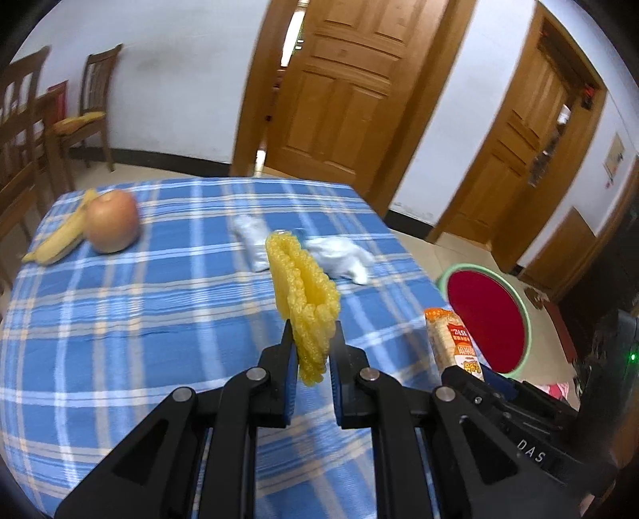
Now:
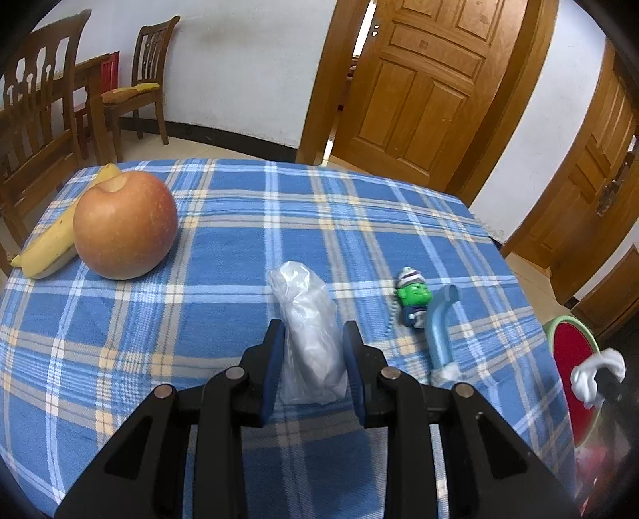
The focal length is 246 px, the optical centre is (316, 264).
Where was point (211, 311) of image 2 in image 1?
[162, 262]
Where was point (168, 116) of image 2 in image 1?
[113, 144]
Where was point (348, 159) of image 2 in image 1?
[278, 167]
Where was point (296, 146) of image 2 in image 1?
[229, 161]
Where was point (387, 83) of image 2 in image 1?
[310, 93]
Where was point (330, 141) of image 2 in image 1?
[262, 152]
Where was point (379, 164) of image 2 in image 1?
[307, 169]
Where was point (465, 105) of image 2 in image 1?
[383, 105]
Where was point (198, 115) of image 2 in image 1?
[139, 141]
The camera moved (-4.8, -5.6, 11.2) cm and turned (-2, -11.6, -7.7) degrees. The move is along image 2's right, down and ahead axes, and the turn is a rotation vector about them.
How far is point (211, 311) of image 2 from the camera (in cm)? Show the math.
Same point in image 1: (162, 262)
Lens distortion: too large to triangulate
Depth ≈ 13.4 cm
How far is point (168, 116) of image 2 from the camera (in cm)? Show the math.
Same point in image 1: (113, 144)
Lens distortion: too large to triangulate
Depth ≈ 124.1 cm
